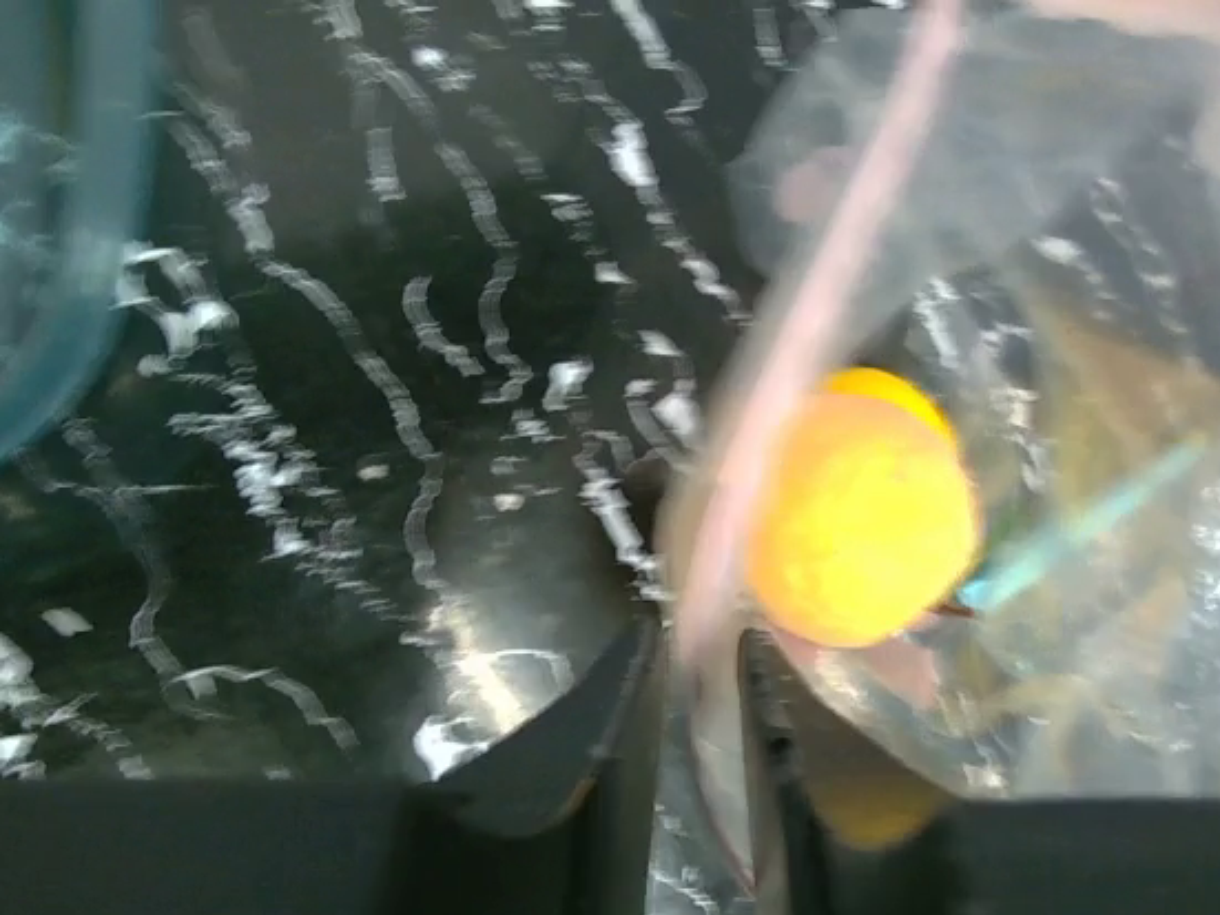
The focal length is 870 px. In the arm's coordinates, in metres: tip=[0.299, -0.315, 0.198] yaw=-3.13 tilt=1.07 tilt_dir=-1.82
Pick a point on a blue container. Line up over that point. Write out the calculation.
Blue container: at (80, 56)
Spot straight below the gripper: (488, 655)
Offset right in the image ≈ -0.142 m
Offset up in the image ≈ 0.193 m
Image right, in the arm's axes = (cos(yaw), sin(yaw)) = (cos(-3.13), sin(-3.13)) = (-1.000, -0.012)
Image up, in the arm's axes = (-sin(yaw), cos(yaw)) = (0.012, -1.000)
Move = offset right × image right + offset up × image up = -0.142 × (-1.000, -0.012) + 0.193 × (0.012, -1.000) = (0.144, -0.191) m
New position = tip + move = (0.299, -0.315) + (0.144, -0.191) = (0.443, -0.506) m
Distance to move = √(0.144² + (-0.191)²) = 0.239 m
Lined up before moving (within 0.02 m)? 0.239 ≥ 0.02, so no
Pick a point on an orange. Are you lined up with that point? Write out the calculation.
Orange: at (864, 537)
Spot straight below the gripper: (488, 655)
Offset right in the image ≈ 0.081 m
Offset up in the image ≈ 0.034 m
Image right, in the arm's axes = (cos(yaw), sin(yaw)) = (cos(-3.13), sin(-3.13)) = (-1.000, -0.012)
Image up, in the arm's axes = (-sin(yaw), cos(yaw)) = (0.012, -1.000)
Move = offset right × image right + offset up × image up = 0.081 × (-1.000, -0.012) + 0.034 × (0.012, -1.000) = (-0.081, -0.035) m
New position = tip + move = (0.299, -0.315) + (-0.081, -0.035) = (0.218, -0.350) m
Distance to move = √((-0.081)² + (-0.035)²) = 0.088 m
Lined up (within 0.02 m)? 0.088 ≥ 0.02, so no
